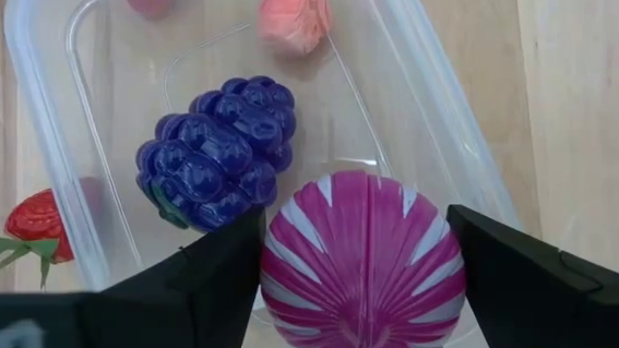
If the two were slid sideways, each keeping its distance from the camera, until they overlapped in the picture, which of the tupperware seen at column 115, row 67 or the pink striped fruit seen at column 365, row 273 would be on top? Answer: the pink striped fruit
If you ran a tape measure from the lens to each object, which of the pink striped fruit seen at column 365, row 273 or the tupperware seen at column 115, row 67 would give the larger reading? Answer: the tupperware
If someone meant to list the pink striped fruit seen at column 365, row 273 and the tupperware seen at column 115, row 67 from right to left but mistakenly went left to right, which would they name first, the tupperware seen at column 115, row 67 or the pink striped fruit seen at column 365, row 273? Answer: the tupperware
Sweeping left in the camera image, does the gripper travel away from or toward the tupperware seen at column 115, row 67? Answer: toward
